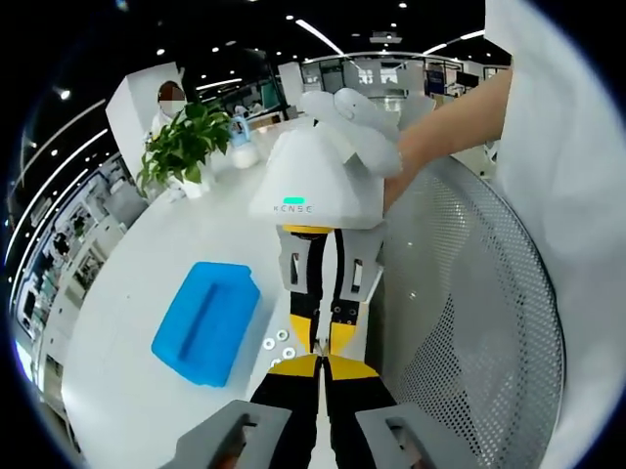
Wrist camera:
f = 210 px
Q1. Need to know if the point at (297, 193) is further from the camera than the point at (322, 248).
A1. no

Q2. Given 4 inches, is the point at (447, 130) nearer the camera than that?
A2. no

Q3. Report the depth value at the point at (286, 368).
A3. about 3.3 inches

Q4. Can you estimate how far the point at (284, 182) is from the point at (297, 193)?
A4. about 0.3 inches

Q5. the point at (284, 182) or the point at (323, 236) nearer to camera
A5. the point at (284, 182)

Q6. How far does the camera sit from the point at (359, 262)?
A6. about 6.1 inches

